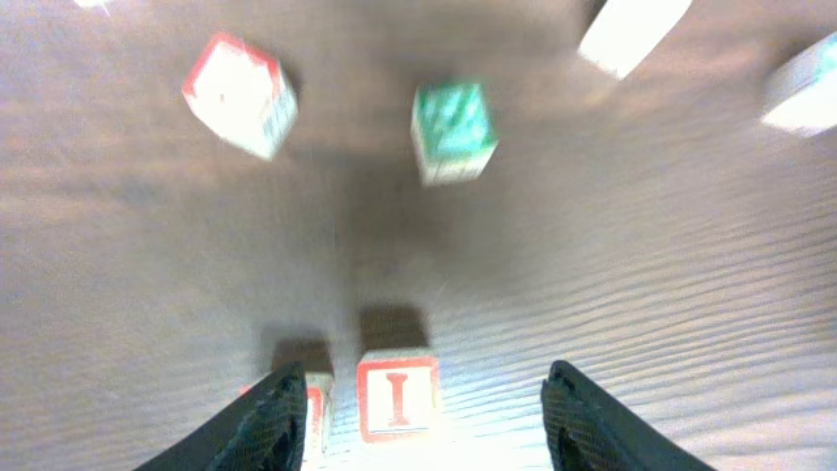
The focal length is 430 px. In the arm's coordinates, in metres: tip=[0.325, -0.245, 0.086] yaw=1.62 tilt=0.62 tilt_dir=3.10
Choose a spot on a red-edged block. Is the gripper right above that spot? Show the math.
Red-edged block: pixel (318, 380)
Going straight down, the gripper lands at: (406, 353)
Offset right in the picture ≈ -0.036 m
Offset up in the picture ≈ -0.012 m
Picture right, in the arm's axes = (cos(yaw), sin(yaw)) = (cos(1.62), sin(1.62)) = (-0.049, 0.999)
Picture up, in the arm's axes = (-sin(yaw), cos(yaw)) = (-0.999, -0.049)
Move = offset right × picture right + offset up × picture up = -0.036 × (-0.049, 0.999) + (-0.012) × (-0.999, -0.049) = (0.014, -0.035) m
New position = tip + move = (0.325, -0.245) + (0.014, -0.035) = (0.339, -0.280) m
Distance to move = √(0.014² + (-0.035)²) = 0.038 m
Lined up (within 0.02 m)? 0.038 ≥ 0.02, so no
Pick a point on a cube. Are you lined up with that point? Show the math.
Cube: pixel (454, 138)
Going straight down, the gripper lands at: (406, 353)
Offset right in the picture ≈ 0.018 m
Offset up in the picture ≈ 0.086 m
Picture right, in the arm's axes = (cos(yaw), sin(yaw)) = (cos(1.62), sin(1.62)) = (-0.049, 0.999)
Picture up, in the arm's axes = (-sin(yaw), cos(yaw)) = (-0.999, -0.049)
Move = offset right × picture right + offset up × picture up = 0.018 × (-0.049, 0.999) + 0.086 × (-0.999, -0.049) = (-0.087, 0.014) m
New position = tip + move = (0.325, -0.245) + (-0.087, 0.014) = (0.238, -0.231) m
Distance to move = √((-0.087)² + 0.014²) = 0.088 m
Lined up (within 0.02 m)? 0.088 ≥ 0.02, so no
